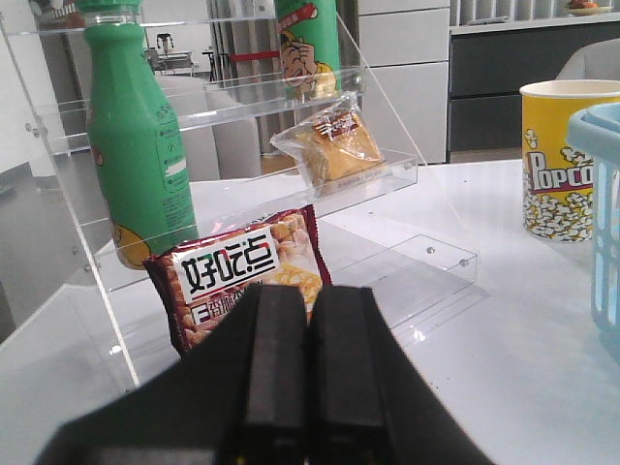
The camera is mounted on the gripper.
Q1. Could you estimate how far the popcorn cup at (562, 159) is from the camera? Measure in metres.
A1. Around 0.538 metres.

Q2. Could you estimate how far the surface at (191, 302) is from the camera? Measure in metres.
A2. Around 0.340 metres.

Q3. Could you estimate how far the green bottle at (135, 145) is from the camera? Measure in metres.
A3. Around 0.342 metres.

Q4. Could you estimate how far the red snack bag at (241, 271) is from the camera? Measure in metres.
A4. Around 0.361 metres.

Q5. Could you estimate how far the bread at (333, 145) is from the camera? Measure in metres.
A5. Around 0.465 metres.

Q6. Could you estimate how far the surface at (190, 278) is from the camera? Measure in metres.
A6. Around 0.340 metres.

